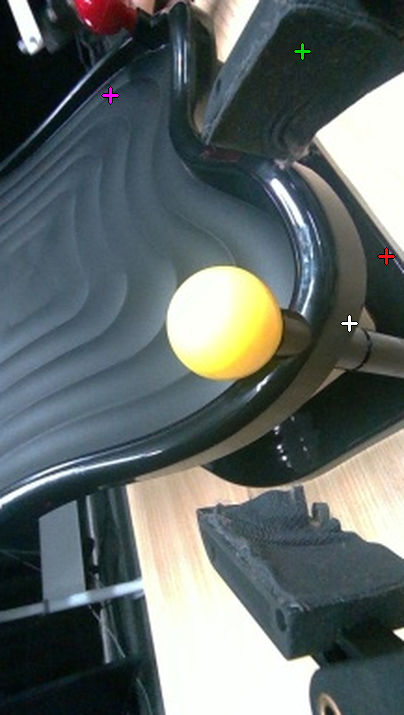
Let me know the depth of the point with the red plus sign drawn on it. Around 21.1 cm.
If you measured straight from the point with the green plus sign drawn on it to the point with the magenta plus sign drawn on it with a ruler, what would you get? Around 24.7 cm.
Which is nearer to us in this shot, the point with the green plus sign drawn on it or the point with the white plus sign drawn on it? The point with the green plus sign drawn on it.
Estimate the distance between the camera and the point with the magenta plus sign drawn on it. Around 27.0 cm.
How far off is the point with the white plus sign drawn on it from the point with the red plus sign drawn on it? Around 10.8 cm.
